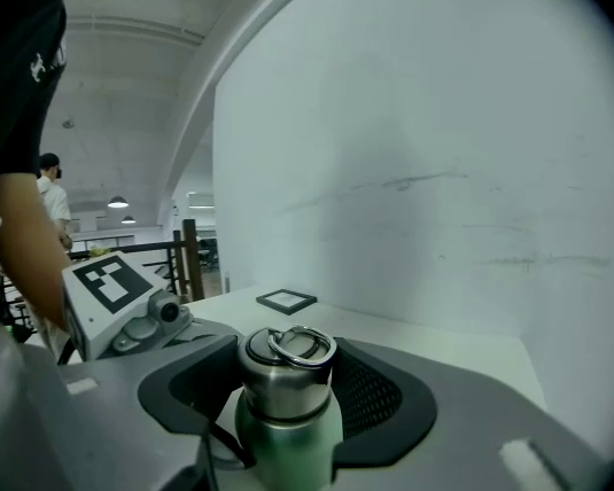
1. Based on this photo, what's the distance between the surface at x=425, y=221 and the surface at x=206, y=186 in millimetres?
5058 mm.
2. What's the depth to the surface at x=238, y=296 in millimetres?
544 mm.
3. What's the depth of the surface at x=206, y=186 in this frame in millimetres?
4115 mm.
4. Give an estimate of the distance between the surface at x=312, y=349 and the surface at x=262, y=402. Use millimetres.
40 mm.
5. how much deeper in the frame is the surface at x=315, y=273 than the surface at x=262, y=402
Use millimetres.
404 mm.
